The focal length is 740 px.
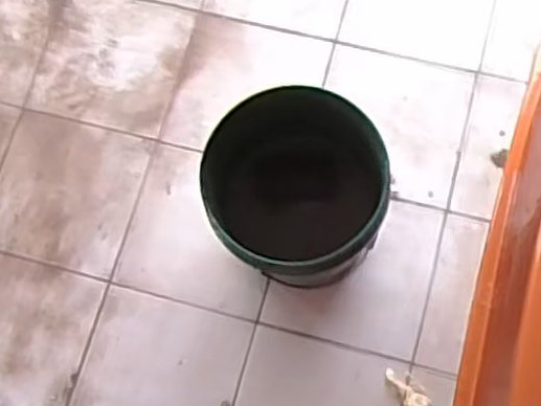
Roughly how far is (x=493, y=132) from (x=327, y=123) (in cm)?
33.2

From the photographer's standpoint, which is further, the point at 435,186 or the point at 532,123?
the point at 435,186

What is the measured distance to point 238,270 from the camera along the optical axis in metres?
1.400

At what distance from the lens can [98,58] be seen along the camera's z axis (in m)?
1.561

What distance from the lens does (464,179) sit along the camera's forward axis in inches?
55.86

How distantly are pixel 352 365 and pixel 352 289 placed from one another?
0.142 meters

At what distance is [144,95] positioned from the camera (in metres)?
1.535

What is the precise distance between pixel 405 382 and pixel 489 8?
774mm

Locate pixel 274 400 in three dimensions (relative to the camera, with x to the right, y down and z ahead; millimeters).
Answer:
(8, 362, 1352)

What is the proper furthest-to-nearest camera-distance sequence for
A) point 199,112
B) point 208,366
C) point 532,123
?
1. point 199,112
2. point 208,366
3. point 532,123

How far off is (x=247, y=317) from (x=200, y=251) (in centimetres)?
15.6

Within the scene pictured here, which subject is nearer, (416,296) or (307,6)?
(416,296)

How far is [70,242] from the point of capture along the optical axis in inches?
57.64

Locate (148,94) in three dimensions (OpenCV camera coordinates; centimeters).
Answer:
(-25.4, -22.5, 153.7)

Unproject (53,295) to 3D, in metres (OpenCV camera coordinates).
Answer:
(-0.417, 0.178, 1.433)

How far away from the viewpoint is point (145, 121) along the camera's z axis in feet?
4.959

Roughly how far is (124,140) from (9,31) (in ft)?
1.152

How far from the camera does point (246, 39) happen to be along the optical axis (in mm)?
1538

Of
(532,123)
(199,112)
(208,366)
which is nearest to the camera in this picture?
(532,123)

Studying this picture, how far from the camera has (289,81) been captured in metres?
1.529

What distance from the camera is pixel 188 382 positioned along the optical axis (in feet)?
4.472

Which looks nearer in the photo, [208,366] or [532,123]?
[532,123]

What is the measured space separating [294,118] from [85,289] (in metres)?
0.520
